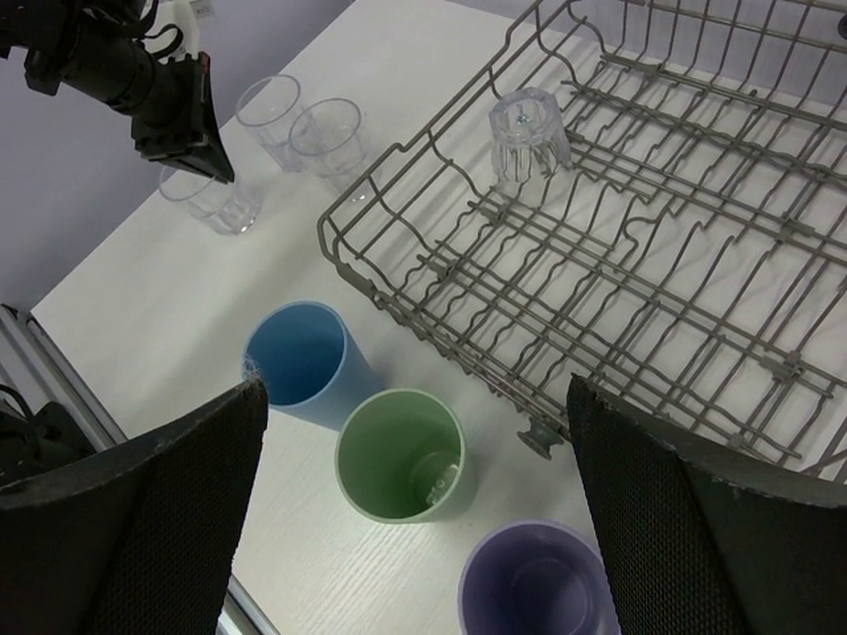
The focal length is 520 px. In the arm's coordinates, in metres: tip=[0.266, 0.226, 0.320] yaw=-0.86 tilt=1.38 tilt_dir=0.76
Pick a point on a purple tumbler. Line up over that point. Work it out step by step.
Purple tumbler: pixel (534, 578)
Where the gripper would land: (513, 527)
Gap right in the image ≈ 0.012 m
Gap up in the image ≈ -0.037 m
Image right, in the arm's axes = (cos(yaw), sin(yaw)) = (cos(-0.86), sin(-0.86)) = (0.652, -0.758)
Image up, in the arm's axes = (-sin(yaw), cos(yaw)) = (0.758, 0.652)
Move = gap right × image right + gap up × image up = 0.012 × (0.652, -0.758) + (-0.037) × (0.758, 0.652) = (-0.020, -0.033) m
Target = tip + move = (0.266, 0.226) + (-0.020, -0.033) = (0.246, 0.193) m
Distance to move = √((-0.020)² + (-0.033)²) = 0.039 m
Lined up before the move (within 0.02 m)? 0.039 ≥ 0.02, so no
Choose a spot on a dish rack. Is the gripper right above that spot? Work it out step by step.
Dish rack: pixel (680, 281)
Where the gripper would land: (513, 527)
Gap right in the image ≈ 0.170 m
Gap up in the image ≈ 0.198 m
Image right, in the arm's axes = (cos(yaw), sin(yaw)) = (cos(-0.86), sin(-0.86)) = (0.652, -0.758)
Image up, in the arm's axes = (-sin(yaw), cos(yaw)) = (0.758, 0.652)
Move = gap right × image right + gap up × image up = 0.170 × (0.652, -0.758) + 0.198 × (0.758, 0.652) = (0.261, 0.000) m
Target = tip + move = (0.266, 0.226) + (0.261, 0.000) = (0.527, 0.226) m
Distance to move = √(0.261² + 0.000²) = 0.261 m
Lined up (within 0.02 m)? 0.261 ≥ 0.02, so no
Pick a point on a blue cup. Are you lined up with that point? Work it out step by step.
Blue cup: pixel (315, 373)
Where the gripper would land: (513, 527)
Gap right in the image ≈ -0.159 m
Gap up in the image ≈ 0.131 m
Image right, in the arm's axes = (cos(yaw), sin(yaw)) = (cos(-0.86), sin(-0.86)) = (0.652, -0.758)
Image up, in the arm's axes = (-sin(yaw), cos(yaw)) = (0.758, 0.652)
Move = gap right × image right + gap up × image up = -0.159 × (0.652, -0.758) + 0.131 × (0.758, 0.652) = (-0.004, 0.206) m
Target = tip + move = (0.266, 0.226) + (-0.004, 0.206) = (0.262, 0.432) m
Distance to move = √((-0.004)² + 0.206²) = 0.206 m
Lined up (within 0.02 m)? 0.206 ≥ 0.02, so no
